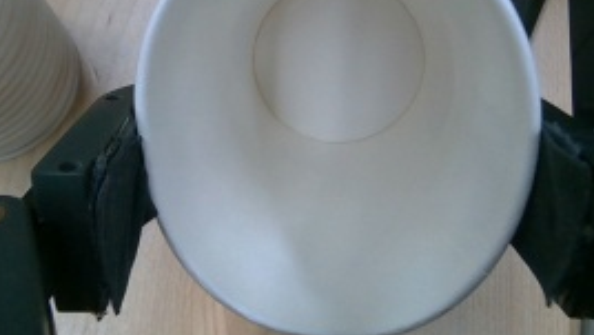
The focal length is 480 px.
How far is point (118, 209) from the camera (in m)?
0.080
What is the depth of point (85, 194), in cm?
6.9
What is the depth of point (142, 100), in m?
0.086
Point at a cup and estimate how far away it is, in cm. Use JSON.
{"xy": [340, 120], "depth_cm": 14.2}
